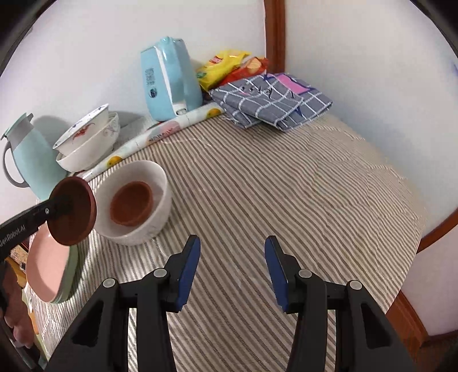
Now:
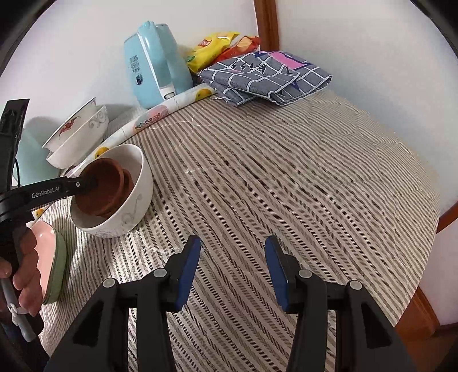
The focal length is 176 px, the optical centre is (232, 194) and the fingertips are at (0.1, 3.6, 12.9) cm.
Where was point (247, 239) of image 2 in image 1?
[252, 251]
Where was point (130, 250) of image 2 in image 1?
[147, 257]
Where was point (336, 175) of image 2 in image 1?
[329, 200]
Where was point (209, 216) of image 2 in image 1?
[221, 231]
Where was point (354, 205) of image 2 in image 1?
[342, 225]
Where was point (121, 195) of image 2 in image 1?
[144, 208]
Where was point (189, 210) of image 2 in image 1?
[203, 226]
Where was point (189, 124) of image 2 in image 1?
[200, 143]
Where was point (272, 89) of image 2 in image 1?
[278, 116]
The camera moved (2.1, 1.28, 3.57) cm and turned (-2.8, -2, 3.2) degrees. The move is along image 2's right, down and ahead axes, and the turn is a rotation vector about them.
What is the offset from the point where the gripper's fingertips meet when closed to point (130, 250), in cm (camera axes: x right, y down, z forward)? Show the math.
In image 1: (147, 257)
Lens distortion: too large to triangulate
Depth by eye ≈ 17.8 cm
Right of the camera ≈ -12.2 cm
Down from the camera ≈ 6.6 cm
From the fingertips = (right, down, depth) − fingertips = (-12.2, 6.6, 17.8) − (0.1, 3.6, 12.9) = (-12.3, 3.0, 4.9) cm
Between the fingers? no
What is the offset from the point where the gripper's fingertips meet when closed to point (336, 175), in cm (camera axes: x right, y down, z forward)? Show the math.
In image 1: (329, 200)
Lens distortion: too large to triangulate
Depth by eye ≈ 19.8 cm
Right of the camera ≈ 13.4 cm
Down from the camera ≈ -2.4 cm
From the fingertips = (right, down, depth) − fingertips = (13.4, -2.4, 19.8) − (0.1, 3.6, 12.9) = (13.3, -6.0, 6.9) cm
Between the fingers? no
